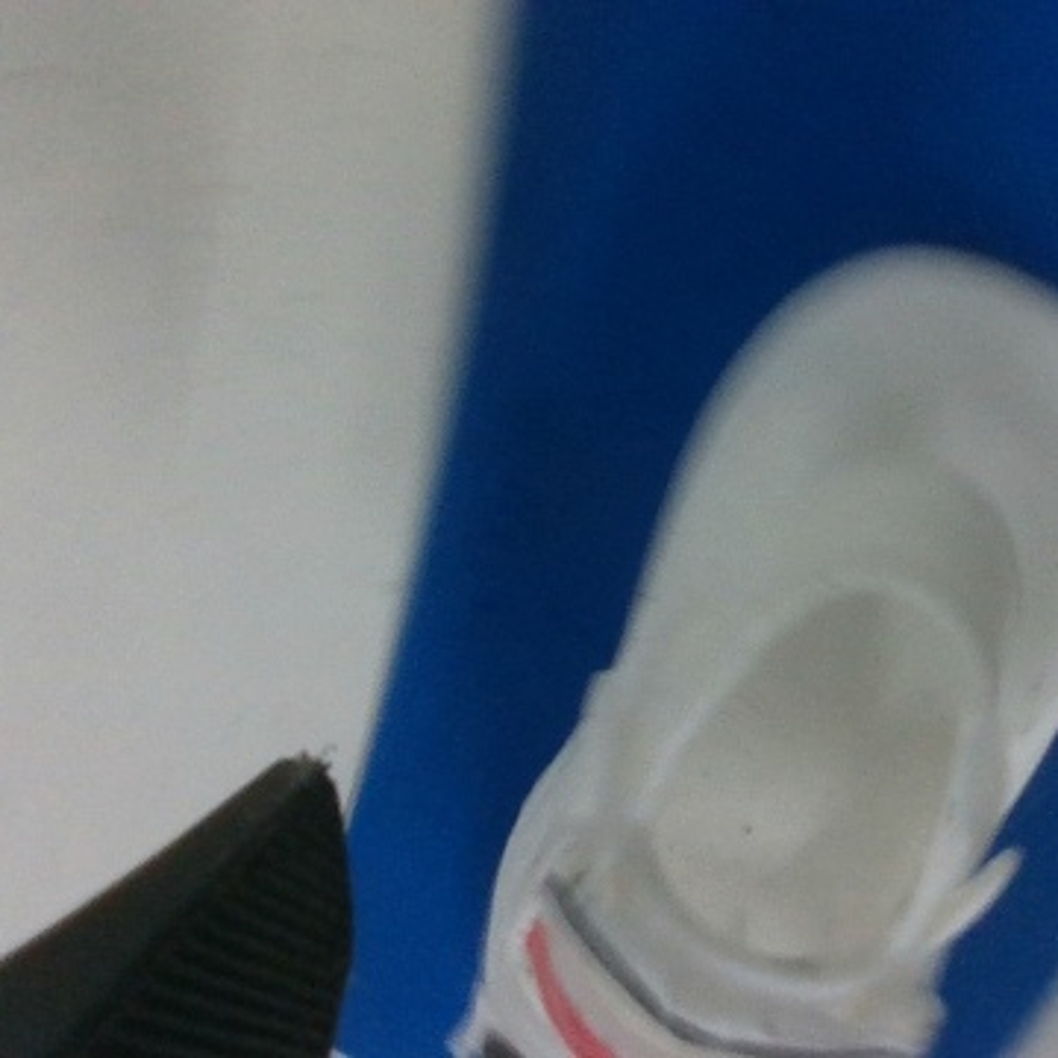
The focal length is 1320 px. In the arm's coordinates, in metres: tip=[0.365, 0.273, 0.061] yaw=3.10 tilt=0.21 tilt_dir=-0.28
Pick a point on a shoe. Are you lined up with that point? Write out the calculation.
Shoe: pixel (859, 662)
Going straight down, the gripper lands at: (795, 676)
Error right in the picture: about 0.008 m
Error up in the picture: about 0.002 m
Picture right, in the arm's axes = (cos(yaw), sin(yaw)) = (cos(3.10), sin(3.10)) = (-0.999, 0.042)
Picture up, in the arm's axes = (-sin(yaw), cos(yaw)) = (-0.042, -0.999)
Move = error right * picture right + error up * picture up = 0.008 * (-0.999, 0.042) + 0.002 * (-0.042, -0.999) = (-0.008, -0.002) m
Target = tip + move = (0.365, 0.273) + (-0.008, -0.002) = (0.357, 0.271) m
Length of the move = sqrt((-0.008)^2 + (-0.002)^2) = 0.008 m
Lined up (within 0.02 m)? 0.008 < 0.02, so yes
